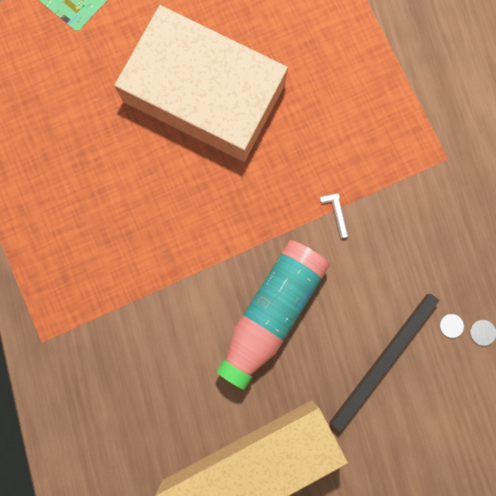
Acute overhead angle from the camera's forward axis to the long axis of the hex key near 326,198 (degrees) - 16°
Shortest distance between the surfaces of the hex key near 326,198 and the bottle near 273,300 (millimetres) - 32 mm
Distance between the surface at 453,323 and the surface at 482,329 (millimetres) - 28 mm
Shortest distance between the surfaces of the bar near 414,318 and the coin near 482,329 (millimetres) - 41 mm
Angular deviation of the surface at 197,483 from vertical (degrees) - 90°
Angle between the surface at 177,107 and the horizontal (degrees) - 0°
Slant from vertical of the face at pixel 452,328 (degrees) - 90°
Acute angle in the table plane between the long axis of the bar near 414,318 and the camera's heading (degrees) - 35°
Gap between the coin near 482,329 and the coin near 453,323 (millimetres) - 7 mm
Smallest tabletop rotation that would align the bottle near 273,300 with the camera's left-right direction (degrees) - 58°
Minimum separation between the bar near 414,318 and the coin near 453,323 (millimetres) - 15 mm
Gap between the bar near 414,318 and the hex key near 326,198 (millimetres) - 92 mm
